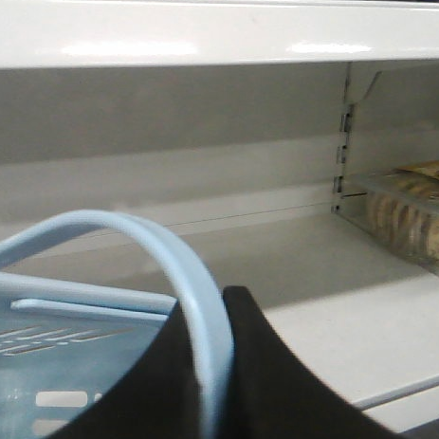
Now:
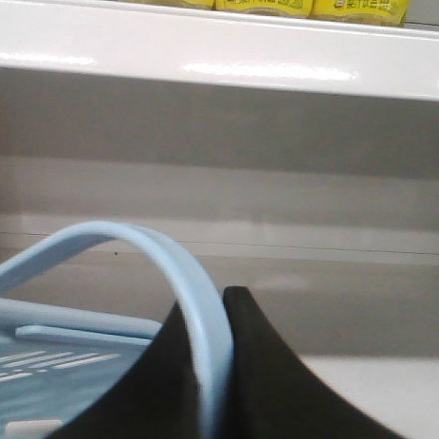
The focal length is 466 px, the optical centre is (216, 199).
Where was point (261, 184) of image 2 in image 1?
[119, 170]
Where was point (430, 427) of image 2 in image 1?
hidden
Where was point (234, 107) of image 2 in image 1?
[75, 96]
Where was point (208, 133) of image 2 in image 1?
[51, 126]
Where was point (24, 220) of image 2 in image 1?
out of view
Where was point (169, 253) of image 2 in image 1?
moved
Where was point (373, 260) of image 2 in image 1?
[240, 224]
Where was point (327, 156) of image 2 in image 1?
[179, 133]
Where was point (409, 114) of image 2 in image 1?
[246, 82]
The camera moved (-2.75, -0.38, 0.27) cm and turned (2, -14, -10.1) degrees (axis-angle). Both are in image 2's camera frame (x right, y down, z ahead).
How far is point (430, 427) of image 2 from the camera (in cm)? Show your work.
Same point in image 1: hidden, so can't triangulate
Estimated depth ≈ 38.6 cm
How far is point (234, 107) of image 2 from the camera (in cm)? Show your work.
Same point in image 1: (75, 96)
Lens distortion: small
With the camera's turn undone = (75, 96) rotated by (-2, 14, 10.1) degrees = (211, 104)
Shift in x = 211 − 234 = -23 px
Pixels from centre = 211 − 216 = -5 px
Depth = (focal length × move right − pixels from centre × move ahead) / shift = (466 × (-2.75) − (-5) × 0.27) / (-23) = (-1281.5 − (-1.35)) / (-23) = -1280.15 / (-23) = 55.7 cm
